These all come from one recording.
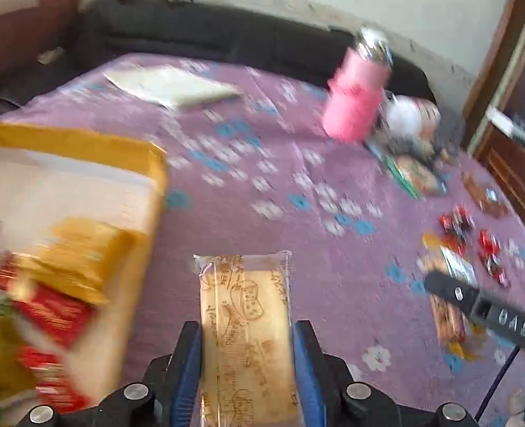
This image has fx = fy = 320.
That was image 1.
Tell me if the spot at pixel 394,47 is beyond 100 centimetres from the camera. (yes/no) yes
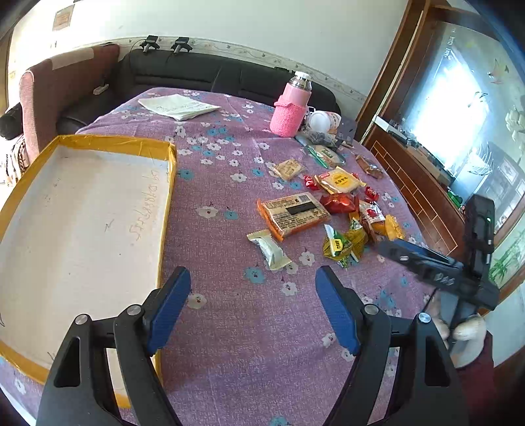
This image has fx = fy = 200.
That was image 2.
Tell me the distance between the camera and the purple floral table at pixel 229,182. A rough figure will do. roughly 32 centimetres
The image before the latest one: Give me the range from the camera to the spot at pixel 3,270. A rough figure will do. roughly 16 centimetres
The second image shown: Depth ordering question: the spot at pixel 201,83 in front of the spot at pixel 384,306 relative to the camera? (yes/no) no
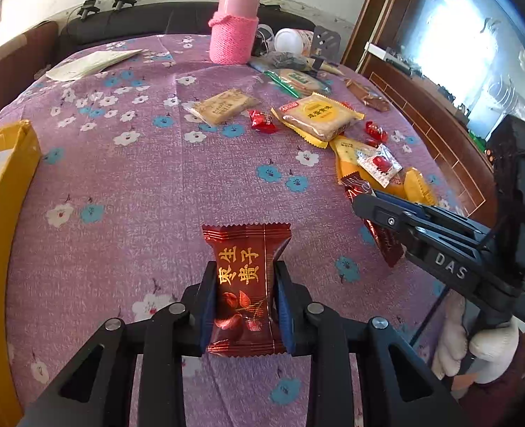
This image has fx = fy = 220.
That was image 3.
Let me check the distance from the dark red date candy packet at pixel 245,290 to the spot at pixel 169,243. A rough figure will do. roughly 6 centimetres
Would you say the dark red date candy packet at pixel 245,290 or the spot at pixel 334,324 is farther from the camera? the dark red date candy packet at pixel 245,290
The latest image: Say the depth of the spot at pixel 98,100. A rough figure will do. roughly 19 centimetres
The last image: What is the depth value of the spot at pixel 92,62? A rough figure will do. roughly 27 centimetres
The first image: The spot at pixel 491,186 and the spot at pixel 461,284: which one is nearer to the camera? the spot at pixel 461,284
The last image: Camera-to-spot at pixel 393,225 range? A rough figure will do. roughly 13 centimetres
